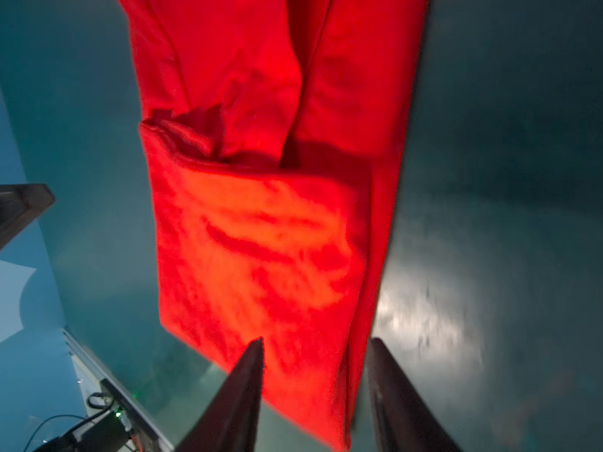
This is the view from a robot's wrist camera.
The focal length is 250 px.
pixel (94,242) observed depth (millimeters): 399
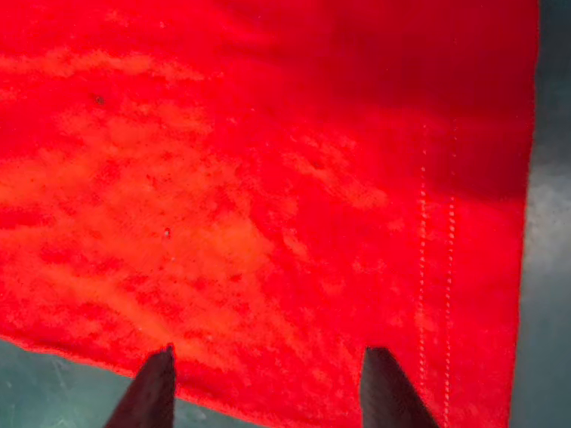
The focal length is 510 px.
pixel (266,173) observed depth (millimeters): 138
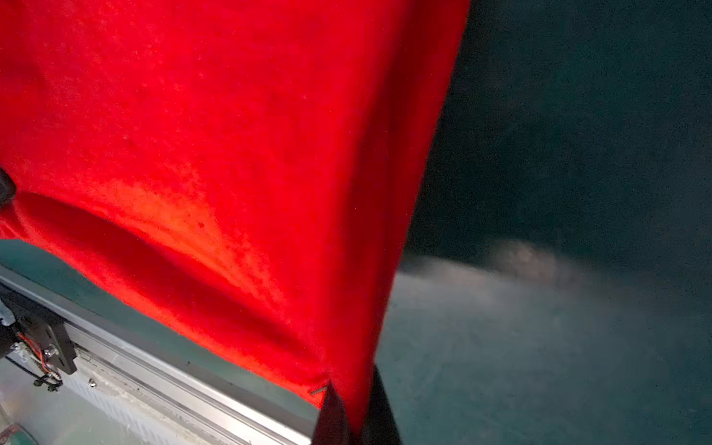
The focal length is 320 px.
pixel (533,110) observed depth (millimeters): 93
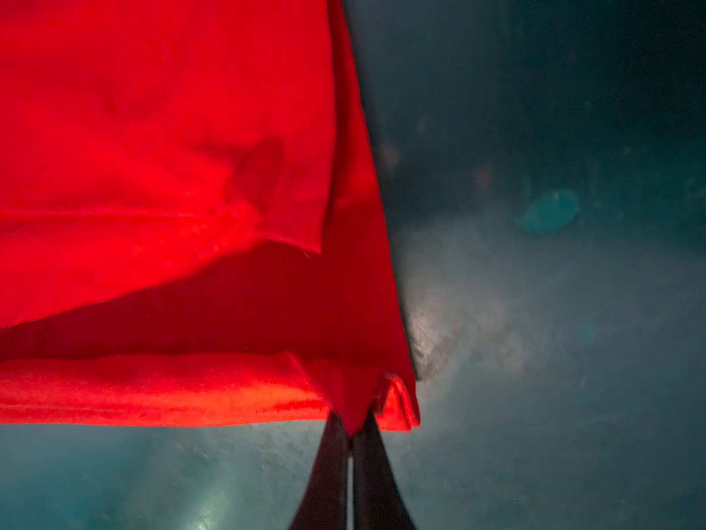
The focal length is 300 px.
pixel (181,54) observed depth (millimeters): 113
